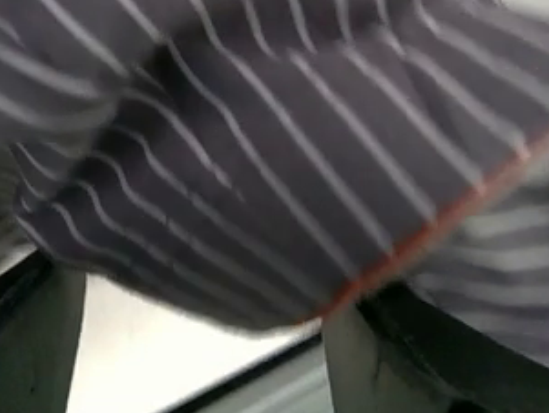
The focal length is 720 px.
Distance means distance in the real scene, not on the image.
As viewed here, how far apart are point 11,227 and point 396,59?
7.7 centimetres

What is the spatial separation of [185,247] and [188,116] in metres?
0.020

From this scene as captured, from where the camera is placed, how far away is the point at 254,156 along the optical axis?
0.097m

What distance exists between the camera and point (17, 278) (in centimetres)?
11.4

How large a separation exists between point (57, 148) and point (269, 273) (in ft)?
0.117

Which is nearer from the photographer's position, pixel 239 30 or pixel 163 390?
pixel 239 30

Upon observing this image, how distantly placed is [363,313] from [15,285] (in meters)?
0.054

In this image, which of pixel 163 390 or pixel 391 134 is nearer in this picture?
pixel 391 134

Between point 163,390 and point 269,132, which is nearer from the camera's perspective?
point 269,132

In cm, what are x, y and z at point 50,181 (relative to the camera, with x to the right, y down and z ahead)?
(-3.5, -0.4, 10.9)

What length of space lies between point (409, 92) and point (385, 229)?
19 mm

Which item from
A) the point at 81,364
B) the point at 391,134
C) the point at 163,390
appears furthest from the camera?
the point at 163,390

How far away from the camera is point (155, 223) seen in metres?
0.106

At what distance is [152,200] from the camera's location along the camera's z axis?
0.344 feet

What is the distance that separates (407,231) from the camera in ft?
0.304

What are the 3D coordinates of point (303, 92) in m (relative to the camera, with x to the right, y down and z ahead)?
(0.004, -0.015, 0.096)

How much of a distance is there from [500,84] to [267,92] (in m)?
0.030

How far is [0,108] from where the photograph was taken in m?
0.095

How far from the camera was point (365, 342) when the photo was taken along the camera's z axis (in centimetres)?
10.4

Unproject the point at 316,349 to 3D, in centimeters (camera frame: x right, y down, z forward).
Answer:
(1.7, 5.9, 30.2)

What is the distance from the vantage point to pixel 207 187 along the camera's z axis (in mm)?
101

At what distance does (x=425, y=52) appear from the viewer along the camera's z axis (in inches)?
3.87

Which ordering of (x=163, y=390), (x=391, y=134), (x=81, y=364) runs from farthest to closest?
(x=163, y=390) → (x=81, y=364) → (x=391, y=134)
